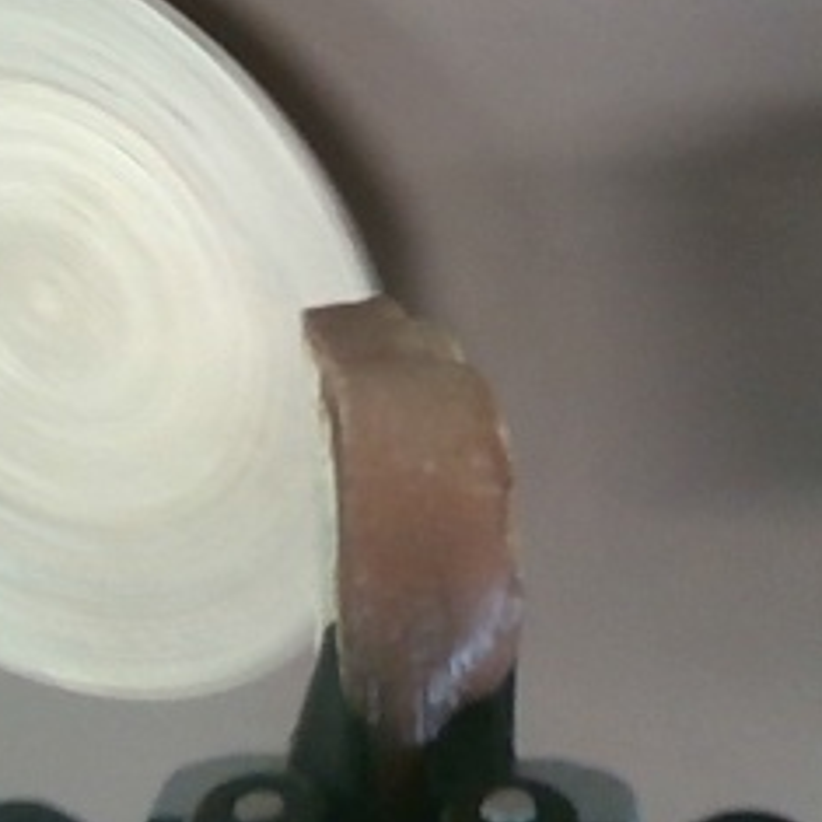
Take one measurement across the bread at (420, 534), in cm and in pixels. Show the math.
True size ≈ 1.8 cm
Edges: (337, 543), (514, 525)
Apparent size = √((514 - 337)² + (543 - 525)²) = 178 px
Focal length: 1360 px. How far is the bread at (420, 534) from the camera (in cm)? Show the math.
Distance from the camera = focal length × true size / apparent size = 1360 × 1.8 / 178 = 13.8 cm
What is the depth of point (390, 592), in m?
0.13
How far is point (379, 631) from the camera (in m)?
0.13
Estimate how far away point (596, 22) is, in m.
0.41
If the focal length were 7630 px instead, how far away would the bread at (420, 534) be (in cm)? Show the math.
Distance from the camera = focal length × true size / apparent size = 7630 × 1.8 / 178 = 77.2 cm
